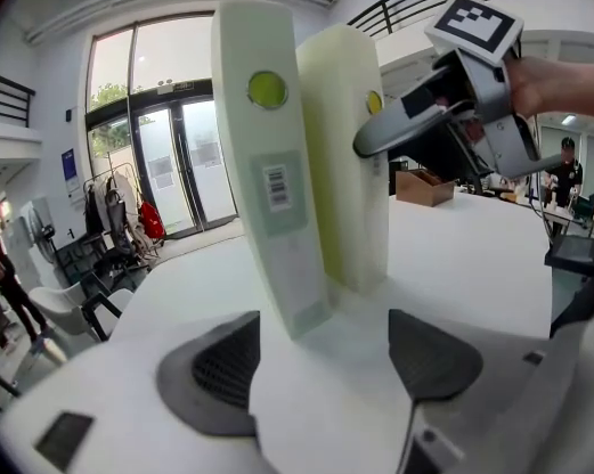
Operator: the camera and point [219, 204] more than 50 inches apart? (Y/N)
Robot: Y
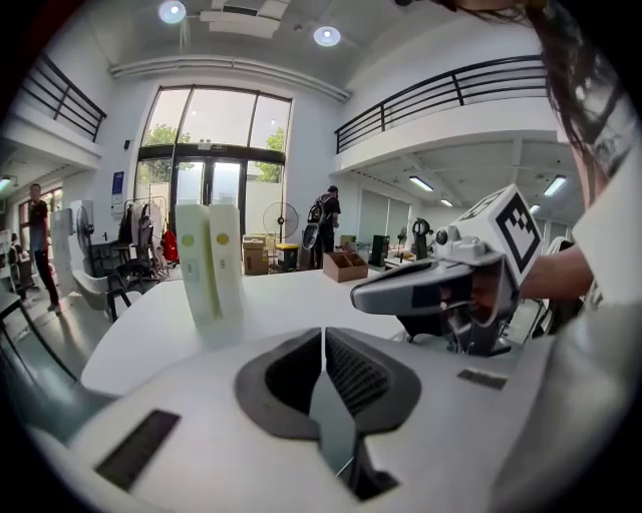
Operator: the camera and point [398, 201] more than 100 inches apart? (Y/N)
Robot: Y
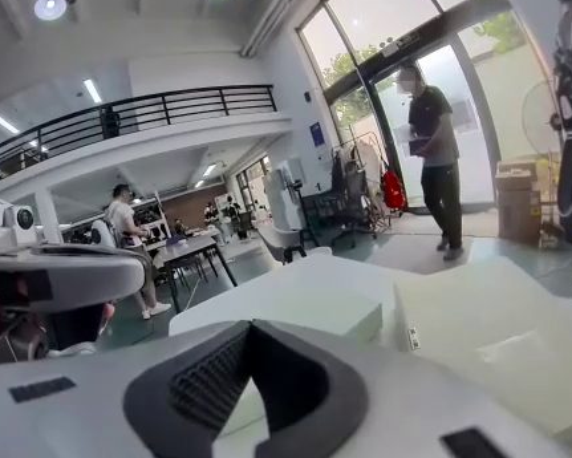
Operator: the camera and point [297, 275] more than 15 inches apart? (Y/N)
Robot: Y
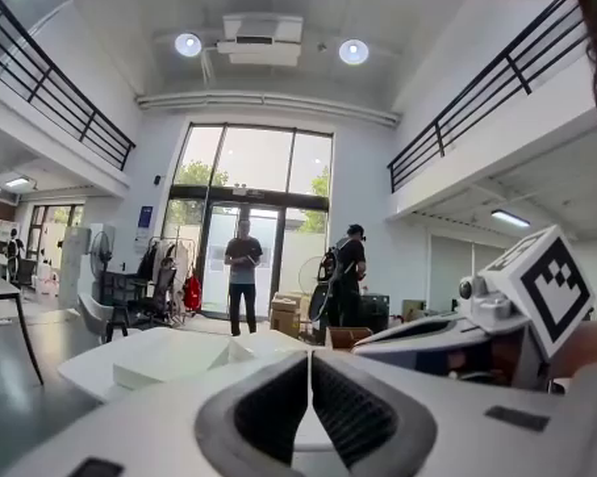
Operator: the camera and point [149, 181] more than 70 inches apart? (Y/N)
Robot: Y
